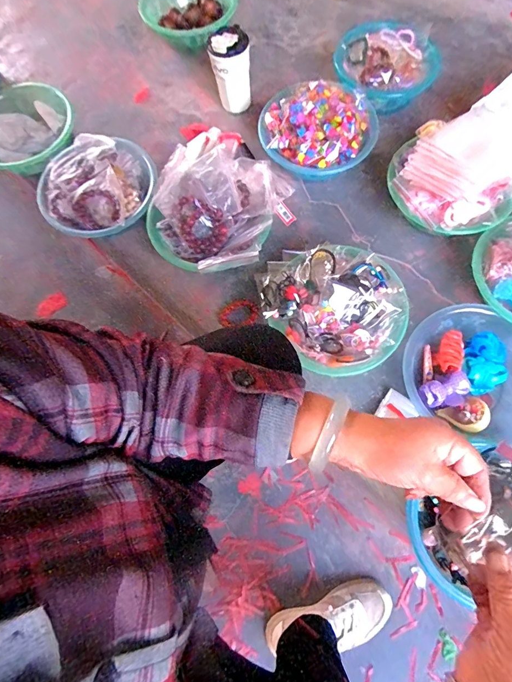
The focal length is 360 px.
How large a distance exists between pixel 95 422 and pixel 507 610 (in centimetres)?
32.7

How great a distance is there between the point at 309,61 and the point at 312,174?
0.535 m

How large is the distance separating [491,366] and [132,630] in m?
0.631

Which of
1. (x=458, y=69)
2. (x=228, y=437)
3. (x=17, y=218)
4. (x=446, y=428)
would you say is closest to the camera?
(x=446, y=428)

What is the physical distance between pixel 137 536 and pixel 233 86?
0.916 metres

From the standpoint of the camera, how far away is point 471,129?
2.141ft

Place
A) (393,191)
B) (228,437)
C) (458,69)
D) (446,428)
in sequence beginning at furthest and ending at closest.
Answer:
(458,69) → (393,191) → (228,437) → (446,428)

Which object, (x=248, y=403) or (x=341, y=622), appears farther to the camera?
(x=341, y=622)

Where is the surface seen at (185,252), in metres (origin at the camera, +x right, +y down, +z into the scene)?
(-0.135, -0.169, 0.712)

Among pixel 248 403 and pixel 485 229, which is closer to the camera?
pixel 248 403

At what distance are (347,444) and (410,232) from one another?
0.689 m

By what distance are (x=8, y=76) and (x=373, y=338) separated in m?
1.332

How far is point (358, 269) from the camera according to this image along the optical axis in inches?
23.58

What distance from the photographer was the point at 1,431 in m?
0.198

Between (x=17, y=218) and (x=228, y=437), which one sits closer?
(x=228, y=437)

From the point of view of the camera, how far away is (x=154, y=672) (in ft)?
0.708

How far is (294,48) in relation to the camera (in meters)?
1.033

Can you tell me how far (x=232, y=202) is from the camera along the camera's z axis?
0.683 metres

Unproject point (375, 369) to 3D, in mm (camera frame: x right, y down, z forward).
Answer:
(225, 56, 657)

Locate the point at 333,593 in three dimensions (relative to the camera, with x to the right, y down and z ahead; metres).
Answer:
(0.153, 0.496, 0.665)

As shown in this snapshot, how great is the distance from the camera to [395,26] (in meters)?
0.856

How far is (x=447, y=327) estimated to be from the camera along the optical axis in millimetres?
633

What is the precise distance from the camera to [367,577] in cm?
69.0
